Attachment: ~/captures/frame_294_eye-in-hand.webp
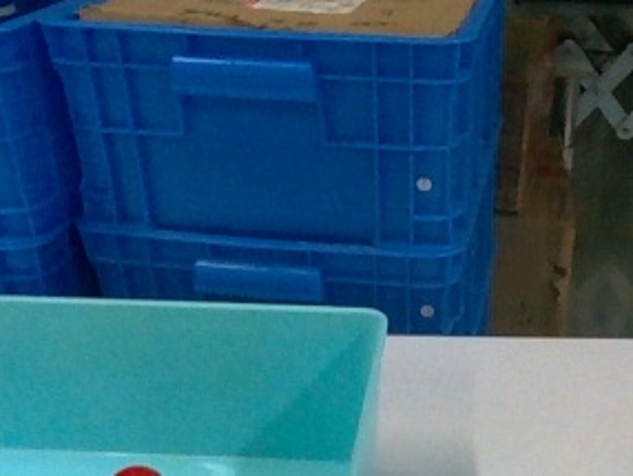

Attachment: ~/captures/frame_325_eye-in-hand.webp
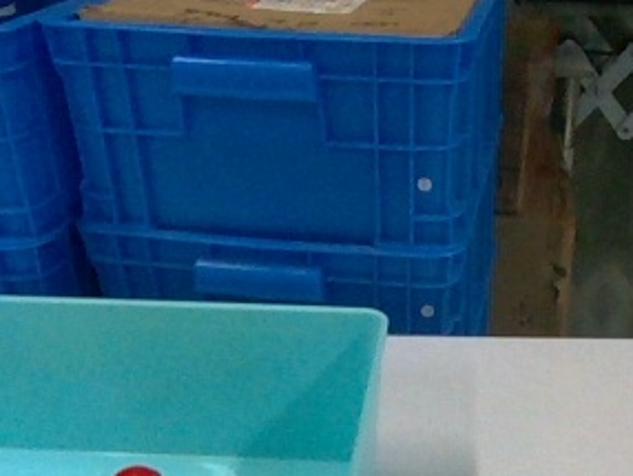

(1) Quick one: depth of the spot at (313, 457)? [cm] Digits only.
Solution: 51.4
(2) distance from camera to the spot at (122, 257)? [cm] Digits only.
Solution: 76.1
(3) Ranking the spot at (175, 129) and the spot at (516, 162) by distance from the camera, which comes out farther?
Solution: spot at (516, 162)
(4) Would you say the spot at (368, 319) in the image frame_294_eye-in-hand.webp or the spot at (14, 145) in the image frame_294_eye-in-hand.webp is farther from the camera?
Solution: spot at (14, 145) in the image frame_294_eye-in-hand.webp
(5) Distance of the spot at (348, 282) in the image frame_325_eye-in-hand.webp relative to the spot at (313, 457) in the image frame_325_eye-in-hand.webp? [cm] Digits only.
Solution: 22.1
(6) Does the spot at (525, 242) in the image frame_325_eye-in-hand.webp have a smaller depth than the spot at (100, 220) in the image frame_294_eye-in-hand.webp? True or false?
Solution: False.
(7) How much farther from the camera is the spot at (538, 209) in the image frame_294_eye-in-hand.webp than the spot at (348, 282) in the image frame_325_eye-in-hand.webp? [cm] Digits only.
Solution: 39.1
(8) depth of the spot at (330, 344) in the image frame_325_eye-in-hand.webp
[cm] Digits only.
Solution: 48.9
